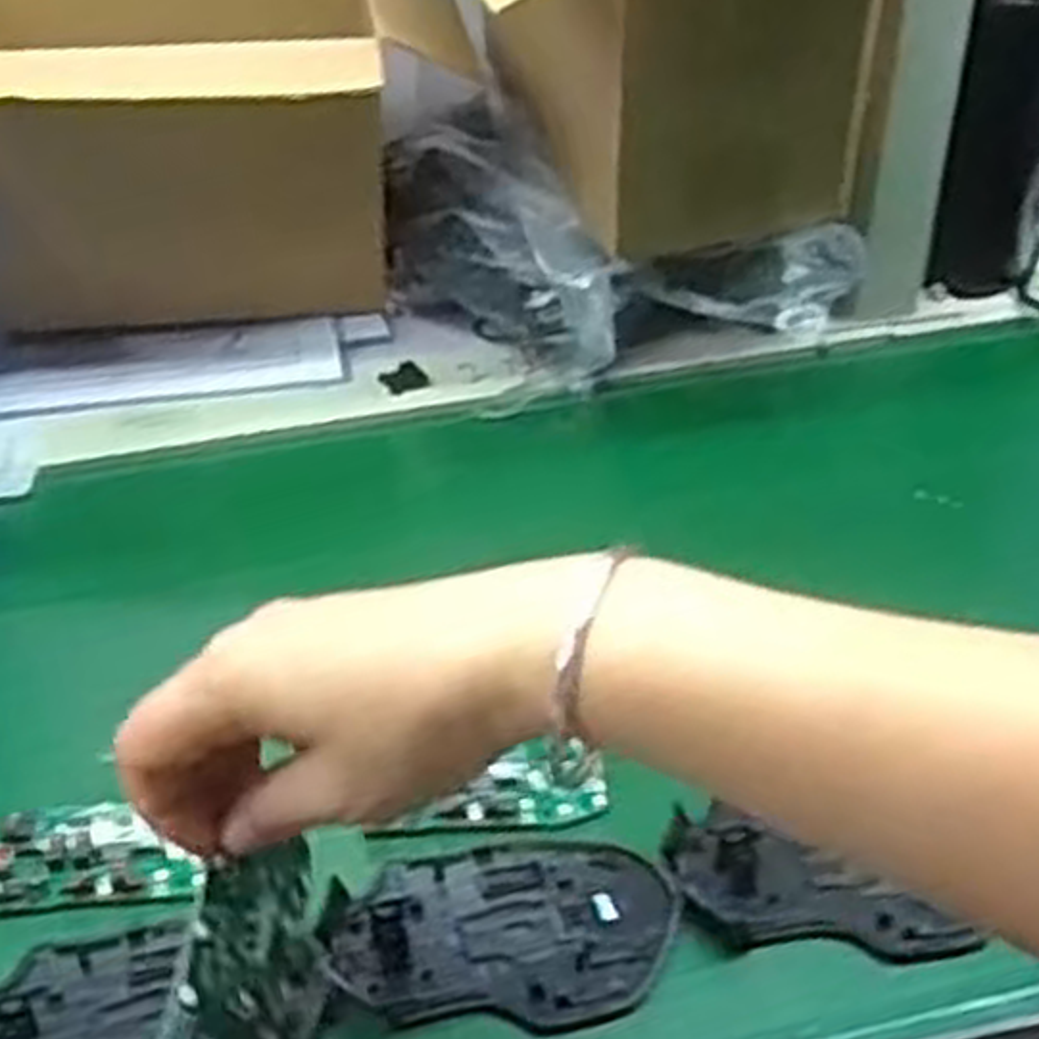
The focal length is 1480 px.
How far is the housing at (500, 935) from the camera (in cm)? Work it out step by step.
Edge pixels: (324, 930), (676, 930)
True size: about 11.7 cm
Apparent size = 676 - 324 = 352 px
Depth = focal length * true size / apparent size = 1480 * 11.7 / 352 = 49.2 cm
